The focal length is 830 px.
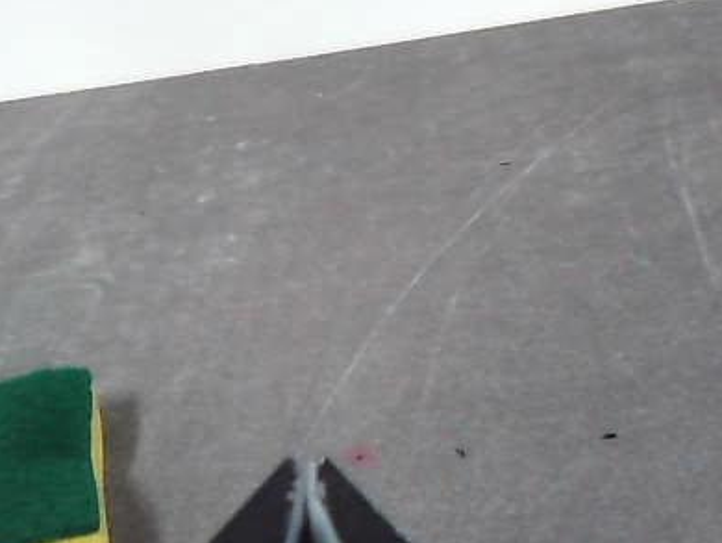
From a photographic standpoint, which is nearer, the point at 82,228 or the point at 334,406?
the point at 334,406

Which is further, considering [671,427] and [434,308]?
[434,308]

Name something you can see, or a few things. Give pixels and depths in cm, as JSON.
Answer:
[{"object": "sponge", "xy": [6, 497], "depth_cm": 26.4}]

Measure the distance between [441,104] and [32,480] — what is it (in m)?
0.42

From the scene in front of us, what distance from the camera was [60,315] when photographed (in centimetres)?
42.5

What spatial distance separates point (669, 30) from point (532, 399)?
46.0cm

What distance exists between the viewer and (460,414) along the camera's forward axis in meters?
0.32

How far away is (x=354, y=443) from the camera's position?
1.036 feet

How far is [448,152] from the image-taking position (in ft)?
1.76

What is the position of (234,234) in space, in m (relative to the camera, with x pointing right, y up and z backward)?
(-0.073, 0.021, -0.478)

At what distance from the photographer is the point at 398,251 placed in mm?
439

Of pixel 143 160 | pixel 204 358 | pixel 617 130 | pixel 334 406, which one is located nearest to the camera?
pixel 334 406

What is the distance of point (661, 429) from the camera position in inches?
11.98

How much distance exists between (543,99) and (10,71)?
1.554 ft

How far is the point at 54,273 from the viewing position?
18.30 inches

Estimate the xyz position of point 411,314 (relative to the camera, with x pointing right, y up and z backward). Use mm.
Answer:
(23, -20, -386)

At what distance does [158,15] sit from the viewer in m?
0.73

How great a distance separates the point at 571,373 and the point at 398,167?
0.23 metres
